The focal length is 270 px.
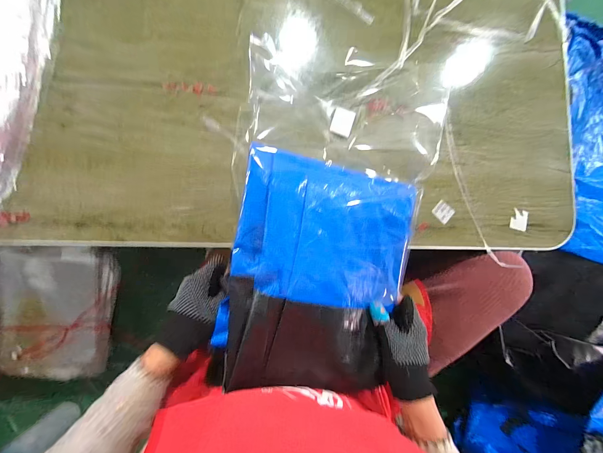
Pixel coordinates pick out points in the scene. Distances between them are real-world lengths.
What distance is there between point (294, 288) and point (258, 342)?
6.8 cm

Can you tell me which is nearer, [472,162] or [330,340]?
[330,340]

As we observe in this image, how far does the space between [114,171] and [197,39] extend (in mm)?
218

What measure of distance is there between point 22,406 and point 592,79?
5.431ft

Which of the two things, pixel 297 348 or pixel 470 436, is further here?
pixel 470 436

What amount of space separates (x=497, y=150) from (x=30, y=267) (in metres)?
1.058

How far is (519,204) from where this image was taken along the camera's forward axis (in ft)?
1.462

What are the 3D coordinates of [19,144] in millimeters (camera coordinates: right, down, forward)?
(-353, -103, 343)

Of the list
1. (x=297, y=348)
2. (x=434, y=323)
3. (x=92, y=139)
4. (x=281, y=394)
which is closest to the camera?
(x=281, y=394)

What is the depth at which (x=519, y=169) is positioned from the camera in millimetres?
451

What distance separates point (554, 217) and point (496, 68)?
26.2 cm

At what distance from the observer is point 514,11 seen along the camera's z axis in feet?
1.545

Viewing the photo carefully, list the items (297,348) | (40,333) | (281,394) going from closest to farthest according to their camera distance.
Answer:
1. (281,394)
2. (297,348)
3. (40,333)

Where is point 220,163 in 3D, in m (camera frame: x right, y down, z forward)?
(-0.112, -0.087, 0.377)

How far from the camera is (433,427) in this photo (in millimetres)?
320

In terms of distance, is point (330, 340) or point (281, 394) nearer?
point (281, 394)

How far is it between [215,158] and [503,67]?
487 millimetres

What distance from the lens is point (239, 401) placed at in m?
0.259

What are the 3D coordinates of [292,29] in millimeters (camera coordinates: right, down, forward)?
(-13, -292, 407)

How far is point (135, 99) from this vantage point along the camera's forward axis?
37.2 centimetres

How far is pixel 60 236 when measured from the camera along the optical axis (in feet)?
1.132

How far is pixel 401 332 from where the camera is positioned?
1.146 feet

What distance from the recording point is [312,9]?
16.30 inches
